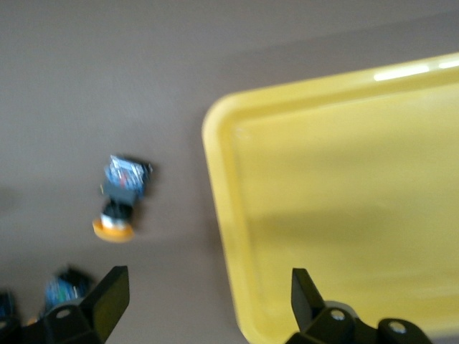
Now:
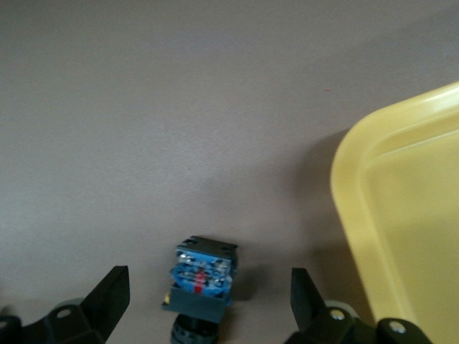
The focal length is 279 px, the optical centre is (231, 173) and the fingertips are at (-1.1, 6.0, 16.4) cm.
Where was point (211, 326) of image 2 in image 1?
[128, 208]
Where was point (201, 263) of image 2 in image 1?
[125, 169]
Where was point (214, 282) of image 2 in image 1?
[132, 182]
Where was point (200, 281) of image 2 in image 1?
[123, 180]
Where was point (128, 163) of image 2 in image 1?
[84, 102]
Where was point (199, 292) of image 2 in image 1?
[122, 187]
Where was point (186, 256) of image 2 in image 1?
[116, 163]
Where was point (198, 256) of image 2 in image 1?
[123, 164]
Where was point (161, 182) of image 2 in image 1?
[106, 116]
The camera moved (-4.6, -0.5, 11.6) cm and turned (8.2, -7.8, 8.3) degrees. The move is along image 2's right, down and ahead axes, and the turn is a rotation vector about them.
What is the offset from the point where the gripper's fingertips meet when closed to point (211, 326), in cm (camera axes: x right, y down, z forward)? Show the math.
Match in image 1: (128, 208)
Lens distortion: small
With the camera's turn undone = (128, 208) rotated by (-8.2, 7.8, -8.3) degrees = (176, 259)
Disparity in y = 259 − 326 = -67 px
Pixels from centre = 259 − 173 = 86 px
Depth = (focal length × move down − pixels from centre × move ahead) / disparity = (279 × (-0.5) − 86 × 11.6) / (-67) = (-139.5 − 997.6) / (-67) = -1137.1 / (-67) = 17.0 cm
Right of the camera ≈ -1.2 cm
Down from the camera ≈ 9.5 cm
From the fingertips = (right, down, depth) − fingertips = (-1.2, 9.5, 17.0) − (-1.1, 6.0, 16.4) = (-0.1, 3.5, 0.6) cm
Is that point where the fingertips would close? no
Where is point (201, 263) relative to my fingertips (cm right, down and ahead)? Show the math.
Match in image 1: (125, 169)
Lens distortion: small
With the camera's turn undone = (125, 169) rotated by (-8.2, 7.8, -8.3) degrees = (169, 221)
Disparity in y = 221 − 263 = -42 px
Pixels from centre = 221 − 173 = 48 px
Depth = (focal length × move down − pixels from centre × move ahead) / disparity = (279 × (-0.5) − 48 × 11.6) / (-42) = (-139.5 − 556.8) / (-42) = -696.3 / (-42) = 16.6 cm
Right of the camera = (x − centre x) × depth / focal length = (201 − 231) × 16.6 / 279 = -1.8 cm
Down from the camera = (y − centre y) × depth / focal length = (263 − 173) × 16.6 / 279 = 5.4 cm
From the fingertips = (right, down, depth) − fingertips = (-1.8, 5.4, 16.6) − (-1.1, 6.0, 16.4) = (-0.7, -0.6, 0.2) cm
Is that point where the fingertips would close? yes
